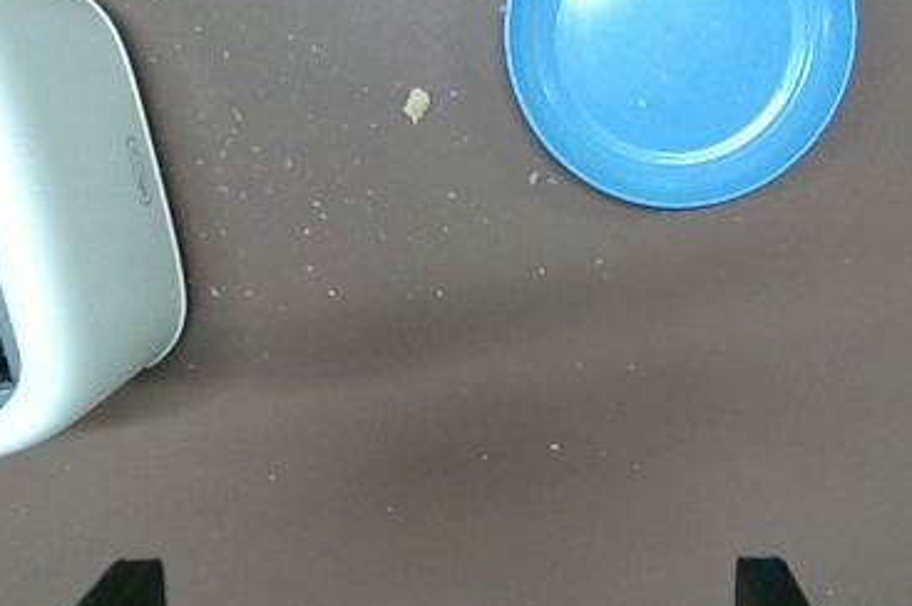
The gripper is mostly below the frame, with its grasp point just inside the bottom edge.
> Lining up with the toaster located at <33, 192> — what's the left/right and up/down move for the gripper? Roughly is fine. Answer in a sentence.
Move 0.20 metres to the left and 0.05 metres up to align with the toaster located at <33, 192>.
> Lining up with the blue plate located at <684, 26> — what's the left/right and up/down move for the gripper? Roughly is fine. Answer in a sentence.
You'd go 0.11 metres to the right and 0.14 metres up.
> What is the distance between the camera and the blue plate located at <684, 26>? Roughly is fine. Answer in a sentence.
It's about 0.55 metres away.
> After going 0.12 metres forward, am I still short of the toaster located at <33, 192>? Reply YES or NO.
YES
